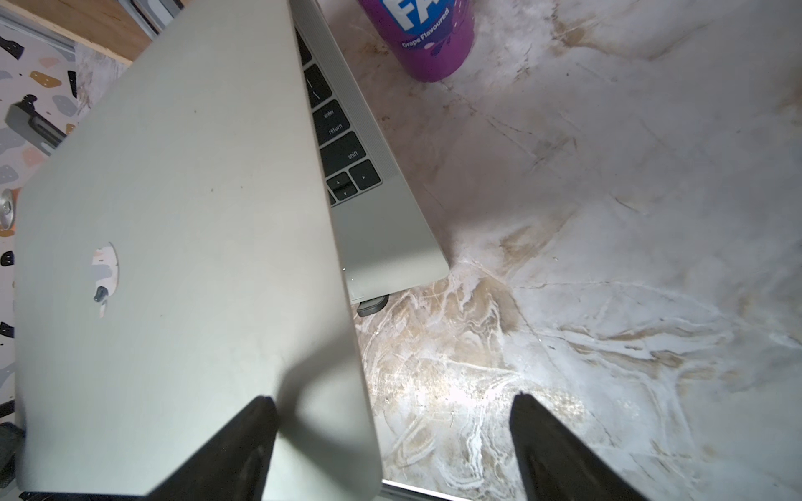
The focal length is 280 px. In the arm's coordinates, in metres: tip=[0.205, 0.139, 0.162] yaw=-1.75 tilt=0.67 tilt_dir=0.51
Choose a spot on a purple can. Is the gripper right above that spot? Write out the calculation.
Purple can: at (427, 39)
Going straight down, the gripper lands at: (480, 322)
Error right in the picture ~ -0.024 m
Error up in the picture ~ 0.190 m
Picture right, in the arm's axes = (cos(yaw), sin(yaw)) = (cos(-1.75), sin(-1.75)) = (-0.178, -0.984)
Picture up, in the arm's axes = (-sin(yaw), cos(yaw)) = (0.984, -0.178)
Move = error right * picture right + error up * picture up = -0.024 * (-0.178, -0.984) + 0.190 * (0.984, -0.178) = (0.191, -0.010) m
Target = tip + move = (0.205, 0.139) + (0.191, -0.010) = (0.396, 0.129) m
Distance to move = sqrt(0.191**2 + (-0.010)**2) = 0.191 m
Lined up (within 0.02 m)? 0.191 >= 0.02, so no
